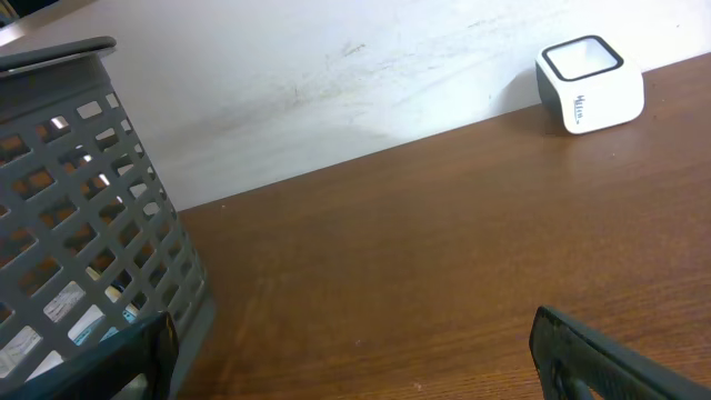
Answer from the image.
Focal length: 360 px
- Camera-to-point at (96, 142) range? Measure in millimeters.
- 287mm
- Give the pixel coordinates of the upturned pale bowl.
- There isn't an upturned pale bowl in this view.
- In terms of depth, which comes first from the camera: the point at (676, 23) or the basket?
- The basket
